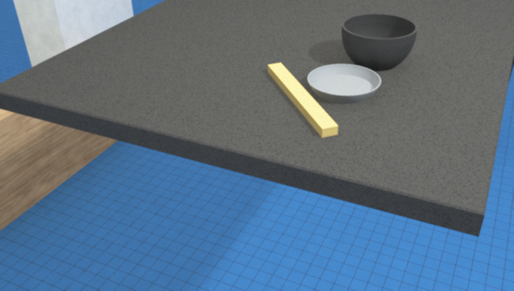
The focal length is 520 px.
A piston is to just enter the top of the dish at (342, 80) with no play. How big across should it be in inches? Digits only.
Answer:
3.6
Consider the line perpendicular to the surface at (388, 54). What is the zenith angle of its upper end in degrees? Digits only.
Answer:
77
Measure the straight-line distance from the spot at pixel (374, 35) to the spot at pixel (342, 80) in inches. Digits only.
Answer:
5.1
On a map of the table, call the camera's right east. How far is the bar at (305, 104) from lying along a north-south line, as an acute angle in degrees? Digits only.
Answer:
17
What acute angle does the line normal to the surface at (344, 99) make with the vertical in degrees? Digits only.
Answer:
58
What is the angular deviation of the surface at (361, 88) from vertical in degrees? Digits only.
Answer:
90
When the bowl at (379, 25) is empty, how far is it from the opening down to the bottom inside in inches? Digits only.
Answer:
2.1
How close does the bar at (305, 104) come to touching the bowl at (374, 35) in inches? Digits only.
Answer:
3.6
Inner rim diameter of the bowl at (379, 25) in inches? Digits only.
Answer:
3.9
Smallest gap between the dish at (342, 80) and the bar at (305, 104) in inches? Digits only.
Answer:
0.4
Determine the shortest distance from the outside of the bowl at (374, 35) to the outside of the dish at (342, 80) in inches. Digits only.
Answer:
0.5
